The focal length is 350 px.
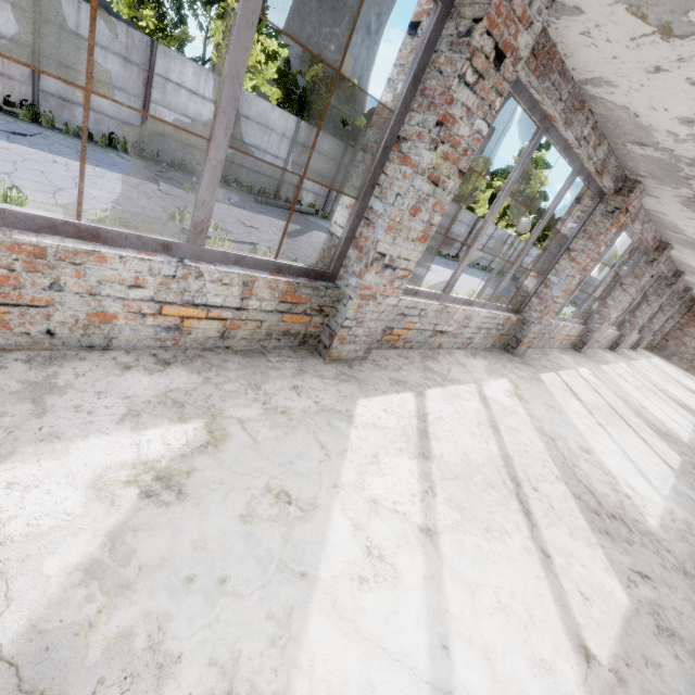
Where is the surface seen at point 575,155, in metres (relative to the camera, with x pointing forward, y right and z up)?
(4.33, 2.83, 2.39)

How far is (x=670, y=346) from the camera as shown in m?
18.6

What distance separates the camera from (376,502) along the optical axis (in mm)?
2199

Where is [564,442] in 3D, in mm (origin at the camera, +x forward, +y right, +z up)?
(4148, 2586, -1134)

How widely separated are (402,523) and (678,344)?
23.6 meters

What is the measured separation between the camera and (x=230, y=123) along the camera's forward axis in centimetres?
208

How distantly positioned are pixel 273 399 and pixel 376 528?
45.5 inches

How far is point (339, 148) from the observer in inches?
711

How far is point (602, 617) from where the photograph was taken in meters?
2.17

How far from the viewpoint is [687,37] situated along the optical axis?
224cm

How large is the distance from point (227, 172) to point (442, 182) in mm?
15724

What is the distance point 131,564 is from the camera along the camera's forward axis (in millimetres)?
1408

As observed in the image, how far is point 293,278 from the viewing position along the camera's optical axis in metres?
2.95

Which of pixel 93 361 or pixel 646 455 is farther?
pixel 646 455

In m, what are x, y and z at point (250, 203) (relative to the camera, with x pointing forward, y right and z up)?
(14.30, -4.00, 5.92)

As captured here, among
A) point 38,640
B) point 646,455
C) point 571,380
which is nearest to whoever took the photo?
point 38,640

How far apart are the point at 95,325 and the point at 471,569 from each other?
277cm

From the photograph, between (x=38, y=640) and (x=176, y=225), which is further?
(x=176, y=225)

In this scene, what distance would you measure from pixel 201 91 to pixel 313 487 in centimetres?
1664

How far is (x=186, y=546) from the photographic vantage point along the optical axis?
1.54m

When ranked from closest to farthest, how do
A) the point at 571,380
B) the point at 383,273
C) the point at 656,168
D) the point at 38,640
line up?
1. the point at 38,640
2. the point at 383,273
3. the point at 656,168
4. the point at 571,380

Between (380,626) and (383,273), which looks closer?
(380,626)

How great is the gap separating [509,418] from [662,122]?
130 inches
